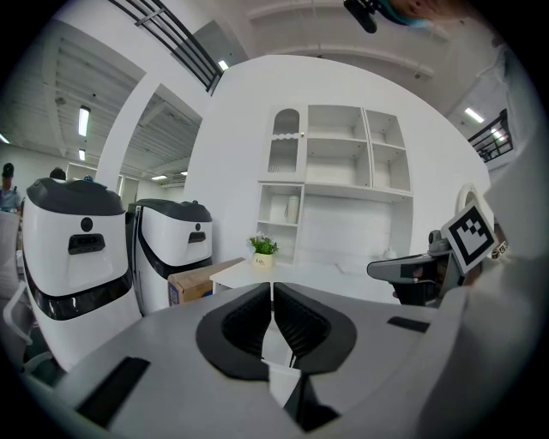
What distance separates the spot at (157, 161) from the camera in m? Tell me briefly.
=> 3.222 m or so.
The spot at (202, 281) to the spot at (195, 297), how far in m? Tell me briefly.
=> Straight line: 0.086 m.
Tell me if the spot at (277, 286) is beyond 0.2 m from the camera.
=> no
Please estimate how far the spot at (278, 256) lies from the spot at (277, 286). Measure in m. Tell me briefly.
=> I'd say 0.804 m.
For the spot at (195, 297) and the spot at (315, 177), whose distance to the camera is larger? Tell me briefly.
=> The spot at (315, 177), by depth.
